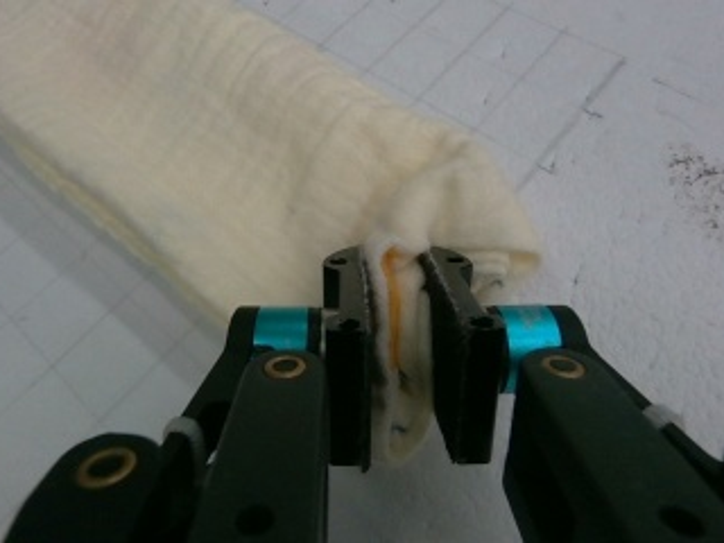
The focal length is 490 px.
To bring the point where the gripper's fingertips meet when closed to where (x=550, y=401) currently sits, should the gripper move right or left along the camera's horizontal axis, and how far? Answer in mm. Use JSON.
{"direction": "right", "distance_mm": 19}

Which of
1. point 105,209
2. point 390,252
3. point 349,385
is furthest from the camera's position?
point 105,209

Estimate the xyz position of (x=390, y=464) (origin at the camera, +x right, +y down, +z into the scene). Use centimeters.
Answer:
(0.5, 3.7, 9.4)

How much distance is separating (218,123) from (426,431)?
0.09 meters

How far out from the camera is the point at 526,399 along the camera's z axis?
2.63 inches

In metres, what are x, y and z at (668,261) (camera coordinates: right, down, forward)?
(0.072, -0.002, 0.118)

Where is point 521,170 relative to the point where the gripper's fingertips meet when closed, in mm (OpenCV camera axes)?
(38, -33, 18)

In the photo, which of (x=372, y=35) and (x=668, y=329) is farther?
(x=372, y=35)

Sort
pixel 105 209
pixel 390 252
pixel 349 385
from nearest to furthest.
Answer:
pixel 349 385 < pixel 390 252 < pixel 105 209

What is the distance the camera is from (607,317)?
0.11m

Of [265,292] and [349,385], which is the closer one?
[349,385]

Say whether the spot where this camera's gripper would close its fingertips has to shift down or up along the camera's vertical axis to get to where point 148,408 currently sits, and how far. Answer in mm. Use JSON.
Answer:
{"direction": "down", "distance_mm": 24}

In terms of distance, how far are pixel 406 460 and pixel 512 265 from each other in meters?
0.04

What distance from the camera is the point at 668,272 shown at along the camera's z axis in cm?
11.7

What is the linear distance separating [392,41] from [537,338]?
4.49 inches

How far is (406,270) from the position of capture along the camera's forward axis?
9.5cm

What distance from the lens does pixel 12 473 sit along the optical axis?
10.3cm

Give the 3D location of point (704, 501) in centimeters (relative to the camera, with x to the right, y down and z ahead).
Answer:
(3.2, 2.2, 4.7)

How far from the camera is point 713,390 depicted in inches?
4.12

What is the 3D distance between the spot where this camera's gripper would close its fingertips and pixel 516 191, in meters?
0.05

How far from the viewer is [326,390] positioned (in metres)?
0.06

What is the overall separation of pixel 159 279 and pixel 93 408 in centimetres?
3.3

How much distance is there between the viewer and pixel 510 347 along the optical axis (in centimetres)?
7.6

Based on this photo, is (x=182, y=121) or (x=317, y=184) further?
(x=182, y=121)

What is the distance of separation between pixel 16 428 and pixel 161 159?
72mm

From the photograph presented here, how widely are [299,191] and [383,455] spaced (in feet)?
0.19

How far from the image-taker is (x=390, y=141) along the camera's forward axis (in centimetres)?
10.8
